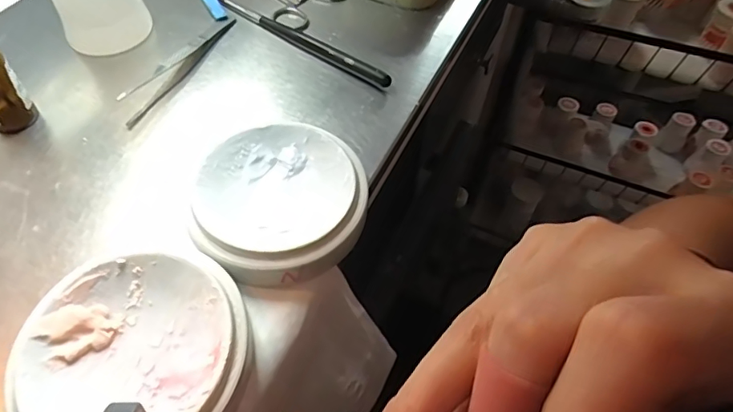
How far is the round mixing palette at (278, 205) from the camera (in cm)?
25.2
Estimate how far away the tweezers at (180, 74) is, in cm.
33.7
